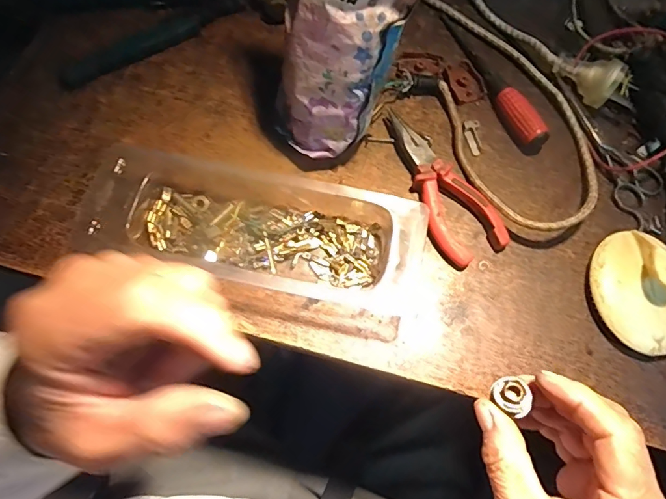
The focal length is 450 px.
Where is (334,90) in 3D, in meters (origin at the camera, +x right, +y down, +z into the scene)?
(0.001, -0.113, 0.316)

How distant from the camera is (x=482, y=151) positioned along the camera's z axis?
38.5 cm

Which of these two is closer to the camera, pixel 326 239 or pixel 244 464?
pixel 326 239

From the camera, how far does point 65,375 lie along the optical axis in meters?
0.169

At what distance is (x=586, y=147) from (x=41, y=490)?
18.48 inches

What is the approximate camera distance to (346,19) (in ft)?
0.907

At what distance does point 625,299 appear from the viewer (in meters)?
0.323

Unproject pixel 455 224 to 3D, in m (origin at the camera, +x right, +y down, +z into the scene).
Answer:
(0.100, -0.021, 0.362)

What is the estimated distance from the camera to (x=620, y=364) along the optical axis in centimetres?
32.2

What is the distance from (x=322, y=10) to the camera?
27.7cm

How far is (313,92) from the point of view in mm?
322

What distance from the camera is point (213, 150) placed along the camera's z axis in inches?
14.99

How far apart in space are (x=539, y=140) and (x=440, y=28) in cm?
15.7

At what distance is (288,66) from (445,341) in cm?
23.1

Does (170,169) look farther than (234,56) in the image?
No

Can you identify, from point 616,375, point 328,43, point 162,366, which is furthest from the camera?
point 616,375

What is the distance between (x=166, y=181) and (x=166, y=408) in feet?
0.771

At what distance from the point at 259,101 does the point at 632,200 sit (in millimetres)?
329

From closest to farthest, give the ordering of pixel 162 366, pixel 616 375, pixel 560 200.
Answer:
1. pixel 162 366
2. pixel 616 375
3. pixel 560 200

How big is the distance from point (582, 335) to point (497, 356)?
0.224 ft

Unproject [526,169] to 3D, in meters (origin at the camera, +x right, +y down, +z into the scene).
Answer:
(0.166, -0.069, 0.378)

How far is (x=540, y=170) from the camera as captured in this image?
37.8 cm

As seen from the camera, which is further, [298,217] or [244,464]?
[244,464]
